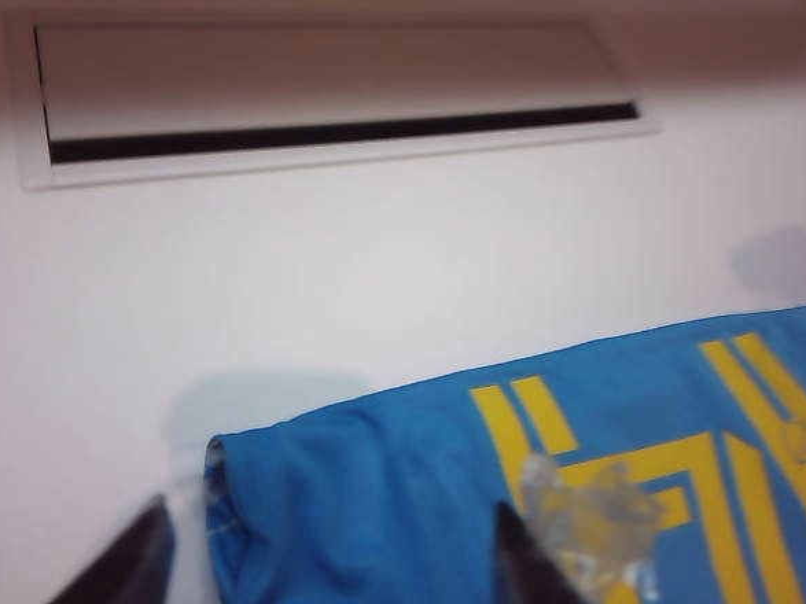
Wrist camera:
- claw tip to the jersey near (353, 494) distance: 15.9 cm
